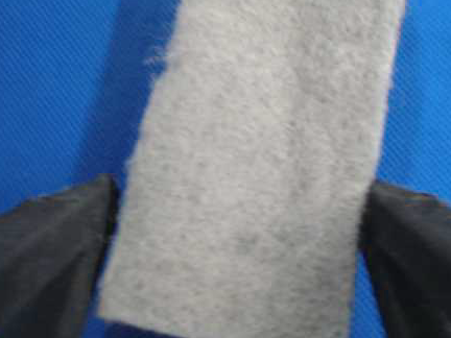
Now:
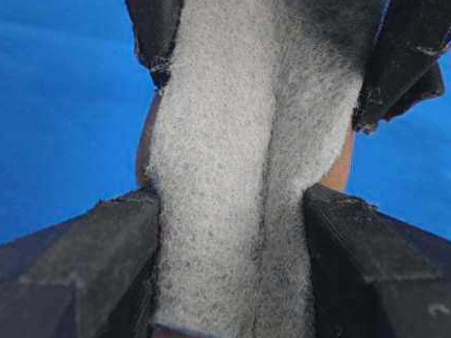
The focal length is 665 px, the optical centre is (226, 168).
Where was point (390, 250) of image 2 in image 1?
on the gripper
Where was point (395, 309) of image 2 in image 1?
on the gripper
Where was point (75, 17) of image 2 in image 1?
out of view
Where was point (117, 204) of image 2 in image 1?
on the gripper
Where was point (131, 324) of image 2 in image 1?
on the gripper
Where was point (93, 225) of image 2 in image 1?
on the gripper
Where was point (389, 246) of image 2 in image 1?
on the gripper
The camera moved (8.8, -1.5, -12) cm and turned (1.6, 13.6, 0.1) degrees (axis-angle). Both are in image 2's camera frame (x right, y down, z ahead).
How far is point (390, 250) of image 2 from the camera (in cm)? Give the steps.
Match in image 1: it moves with the camera, so can't triangulate
Depth ≈ 10.3 cm
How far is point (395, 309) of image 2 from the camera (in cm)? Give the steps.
Match in image 1: it moves with the camera, so can't triangulate
Depth ≈ 8.2 cm
